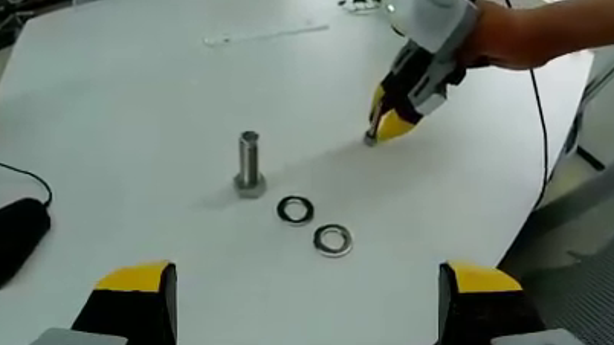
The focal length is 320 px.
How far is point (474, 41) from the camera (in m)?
0.275
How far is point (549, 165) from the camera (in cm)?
40.4
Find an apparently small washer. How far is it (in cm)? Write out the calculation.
Location: (324, 229)
Edge pixels: (313, 241), (352, 241)
Span in pixels = 352 - 313 = 39 px
Actual span ≈ 3.6 cm
Depth = focal length × actual span / span in pixels = 320 × 3.6 / 39 = 29.5 cm
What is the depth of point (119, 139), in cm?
36.1
